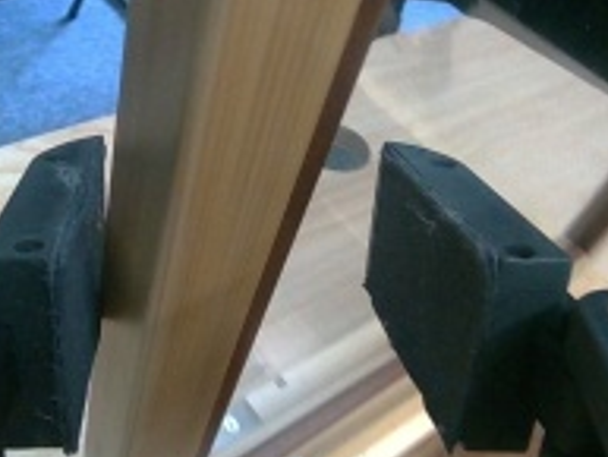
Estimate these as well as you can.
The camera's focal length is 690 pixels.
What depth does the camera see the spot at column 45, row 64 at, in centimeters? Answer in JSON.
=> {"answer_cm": 137.4}
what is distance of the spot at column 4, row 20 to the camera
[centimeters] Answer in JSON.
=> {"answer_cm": 145.1}
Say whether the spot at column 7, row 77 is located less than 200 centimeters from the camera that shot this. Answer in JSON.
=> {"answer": true}
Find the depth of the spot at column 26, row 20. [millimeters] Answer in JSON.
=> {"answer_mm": 1472}
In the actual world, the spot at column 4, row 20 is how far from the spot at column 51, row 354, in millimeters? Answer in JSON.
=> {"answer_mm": 1601}
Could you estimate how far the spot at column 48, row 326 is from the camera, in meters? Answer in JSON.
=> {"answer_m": 0.075}
